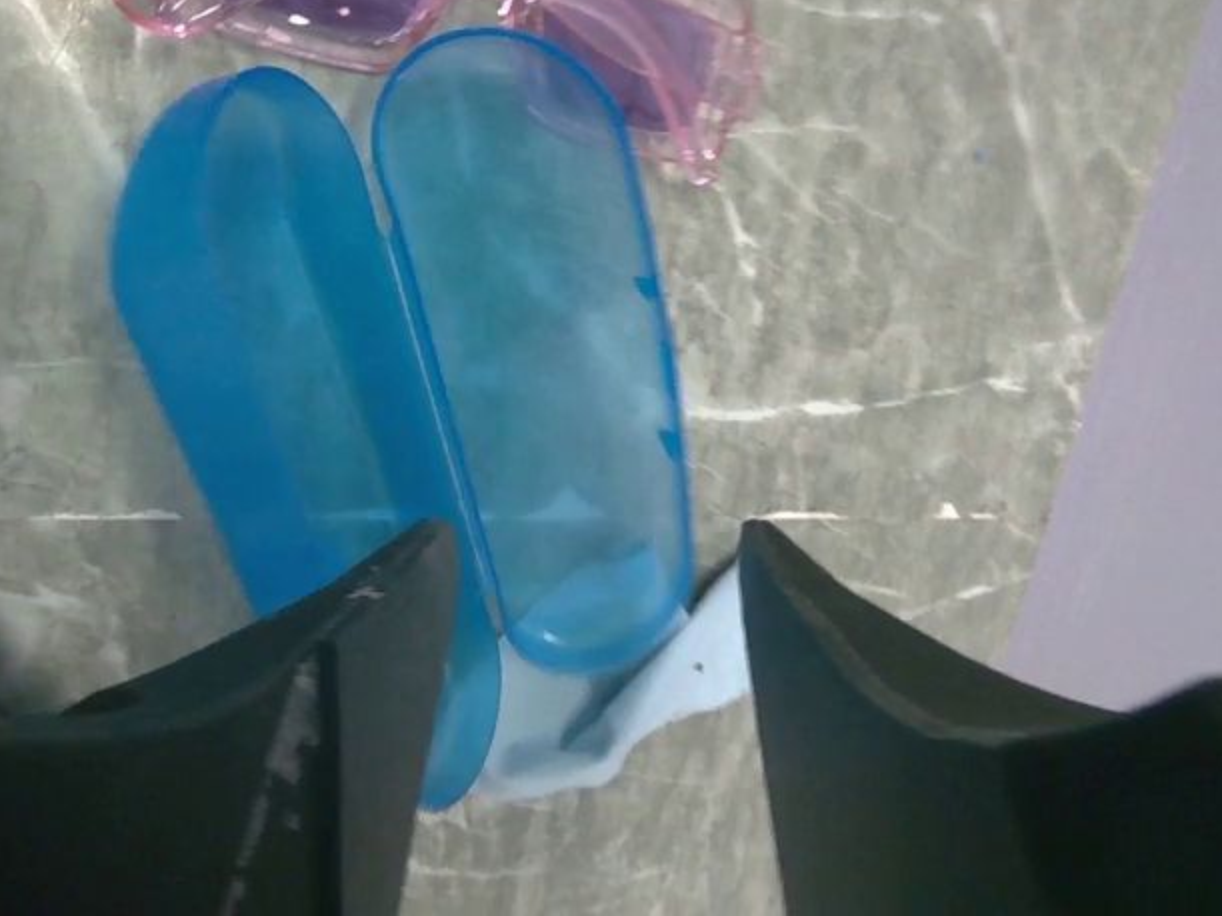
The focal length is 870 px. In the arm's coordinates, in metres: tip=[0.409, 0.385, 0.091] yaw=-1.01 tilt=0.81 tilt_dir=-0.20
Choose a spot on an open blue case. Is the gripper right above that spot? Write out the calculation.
Open blue case: pixel (531, 357)
Spot straight below the gripper: (415, 430)
Gap right in the image ~ 0.035 m
Gap up in the image ~ 0.012 m
Image right, in the arm's axes = (cos(yaw), sin(yaw)) = (cos(-1.01), sin(-1.01)) = (0.532, -0.847)
Image up, in the arm's axes = (-sin(yaw), cos(yaw)) = (0.847, 0.532)
Move = gap right * image right + gap up * image up = 0.035 * (0.532, -0.847) + 0.012 * (0.847, 0.532) = (0.029, -0.023) m
Goal = tip + move = (0.409, 0.385) + (0.029, -0.023) = (0.438, 0.362) m
Distance to move = sqrt(0.029**2 + (-0.023)**2) = 0.037 m
Lined up (within 0.02 m)? 0.037 >= 0.02, so no
